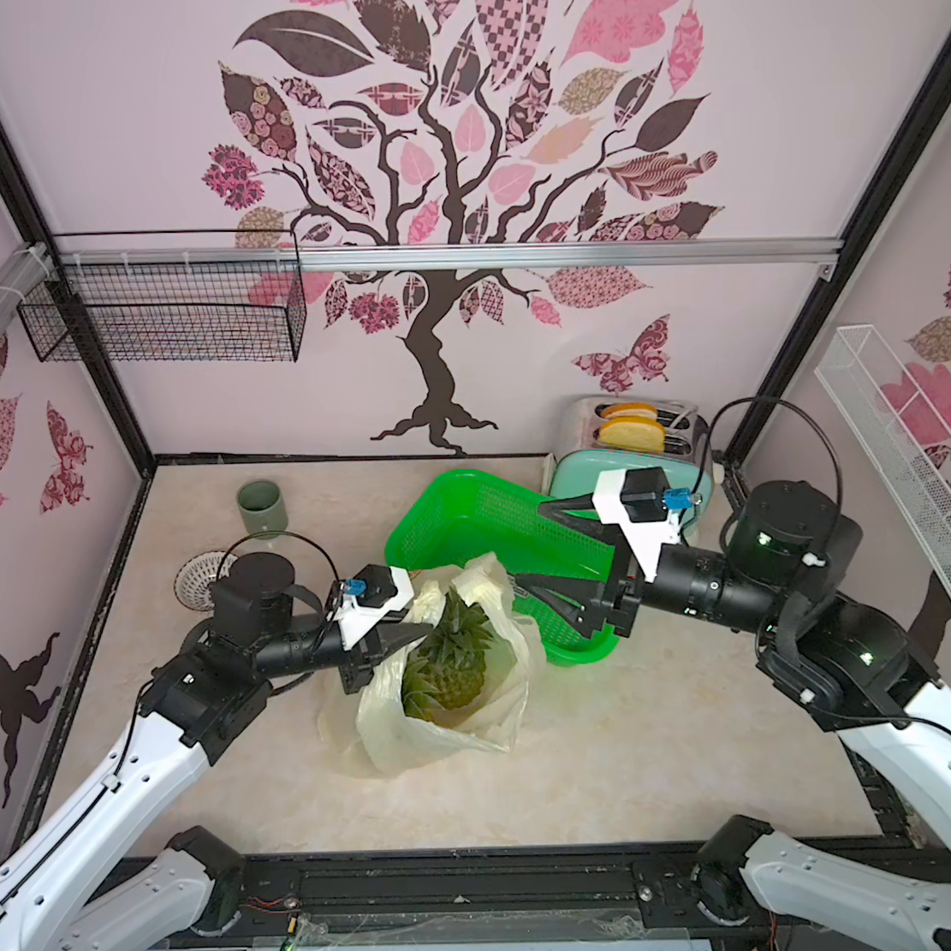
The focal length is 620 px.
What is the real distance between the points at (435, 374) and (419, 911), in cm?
83.6
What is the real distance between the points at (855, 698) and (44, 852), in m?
0.559
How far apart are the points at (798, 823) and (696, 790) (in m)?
0.126
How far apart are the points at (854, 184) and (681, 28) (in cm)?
35.6
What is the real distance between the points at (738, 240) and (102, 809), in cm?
108.8
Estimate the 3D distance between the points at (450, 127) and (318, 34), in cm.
19.2
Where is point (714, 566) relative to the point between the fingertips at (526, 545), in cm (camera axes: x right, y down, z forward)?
13.6, 1.3, -6.2
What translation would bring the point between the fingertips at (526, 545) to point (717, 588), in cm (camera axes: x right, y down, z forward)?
13.3, 2.9, -7.4
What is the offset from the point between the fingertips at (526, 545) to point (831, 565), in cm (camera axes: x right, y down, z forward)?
17.0, 0.6, -14.8
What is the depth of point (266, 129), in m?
0.822
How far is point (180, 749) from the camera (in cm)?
48.4
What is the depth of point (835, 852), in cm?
59.5
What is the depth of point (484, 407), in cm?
119.7
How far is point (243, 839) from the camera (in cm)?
80.1
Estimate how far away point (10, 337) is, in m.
0.859
